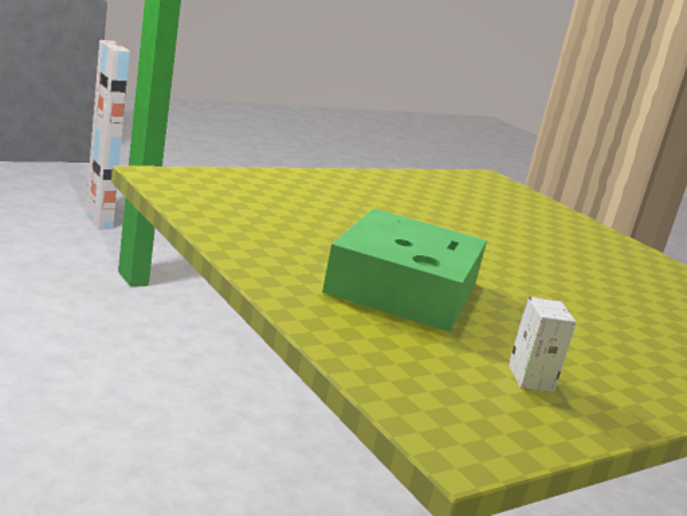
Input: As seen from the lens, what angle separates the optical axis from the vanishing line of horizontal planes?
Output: 21°.
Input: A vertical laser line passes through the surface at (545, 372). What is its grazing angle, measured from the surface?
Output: 0°.
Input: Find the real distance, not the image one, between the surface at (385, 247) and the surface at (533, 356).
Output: 24 centimetres.
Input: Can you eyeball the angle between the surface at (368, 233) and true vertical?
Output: 90°.
